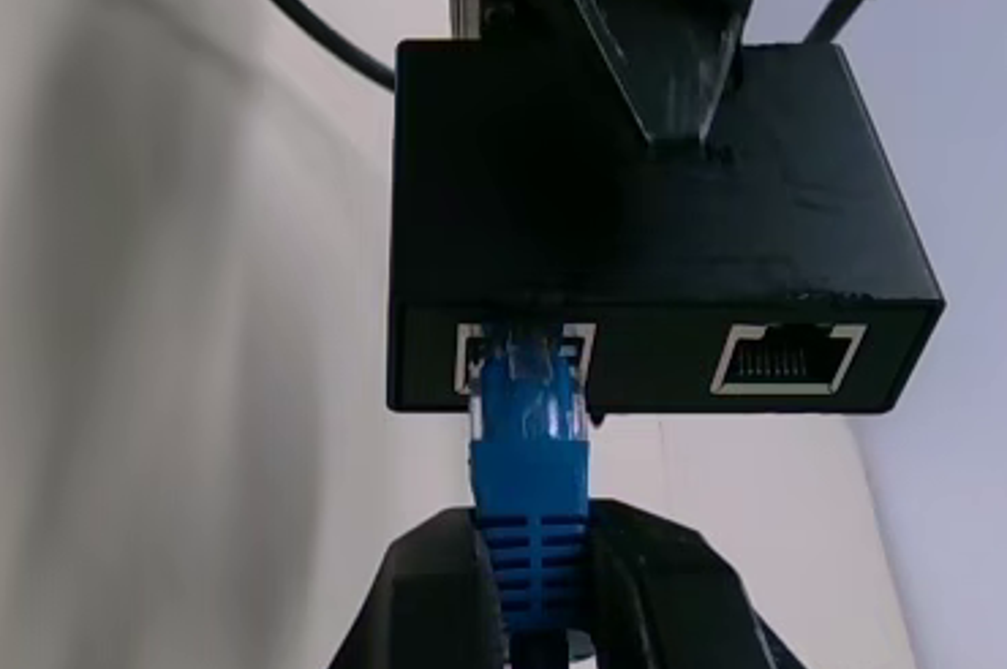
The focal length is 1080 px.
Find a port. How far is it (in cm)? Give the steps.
Location: (804, 360)
Opposite edges: (719, 360), (853, 360)
Apparent span = 853 - 719 = 134 px
Real span ≈ 1.3 cm
Distance = focal length × real span / apparent span = 1080 × 1.3 / 134 = 10.5 cm
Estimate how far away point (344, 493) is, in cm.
24.4
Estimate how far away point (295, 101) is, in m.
0.292
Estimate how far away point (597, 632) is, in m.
0.089
